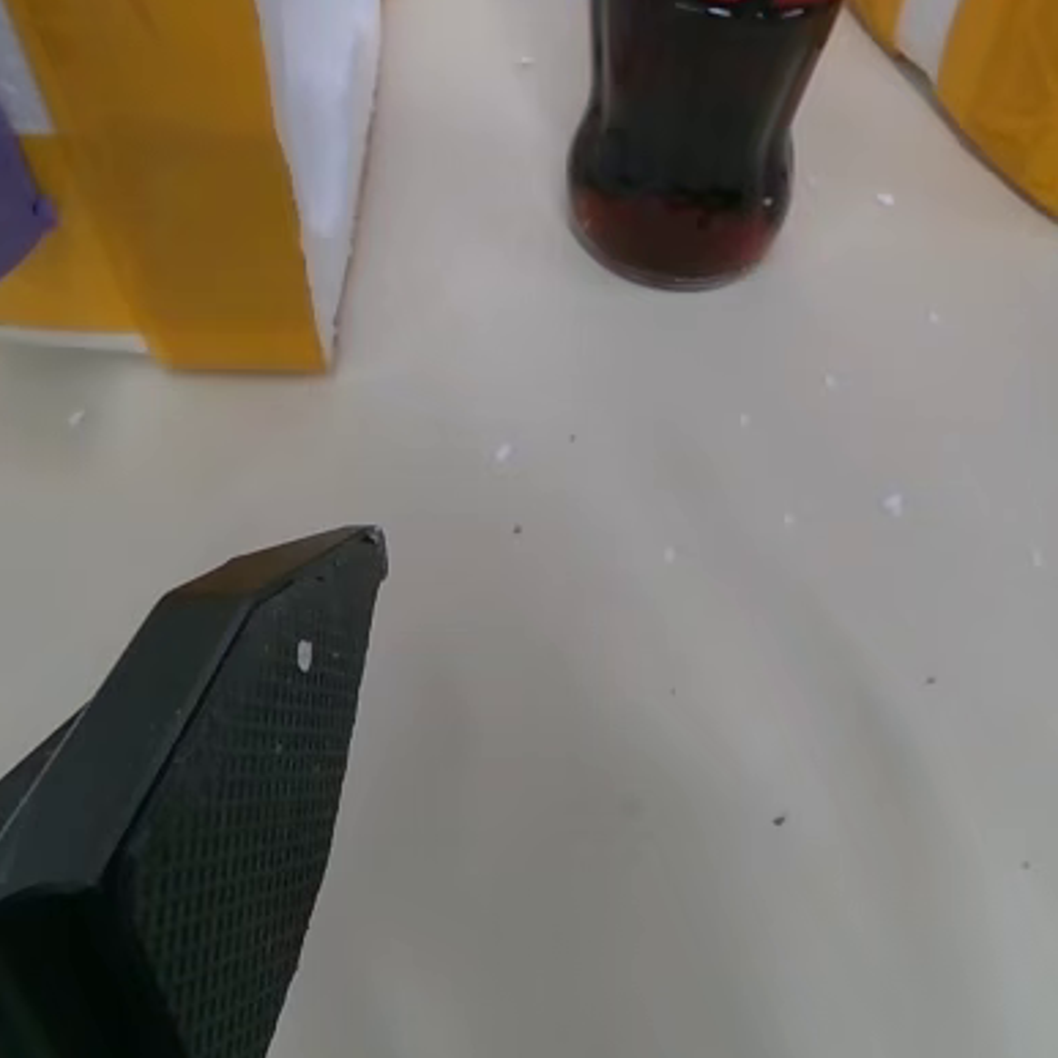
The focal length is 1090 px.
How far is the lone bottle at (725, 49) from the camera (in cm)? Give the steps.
Real size ≈ 4.8 cm
Edge pixels: (592, 27), (816, 64)
Size in pixels = √((816 - 592)² + (64 - 27)²) = 227 px
Depth = focal length · real size / size in pixels = 1090 · 4.8 / 227 = 23.0 cm
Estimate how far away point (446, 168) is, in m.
0.290
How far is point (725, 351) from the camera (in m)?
0.263
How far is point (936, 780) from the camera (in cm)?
20.2
